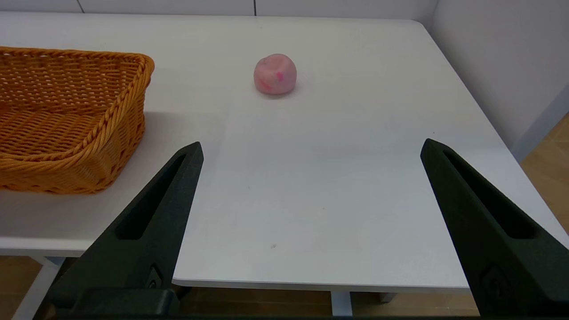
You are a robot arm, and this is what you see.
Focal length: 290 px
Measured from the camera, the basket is thirty-six centimetres away.
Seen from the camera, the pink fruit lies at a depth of thirty-nine centimetres.
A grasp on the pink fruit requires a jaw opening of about six centimetres.
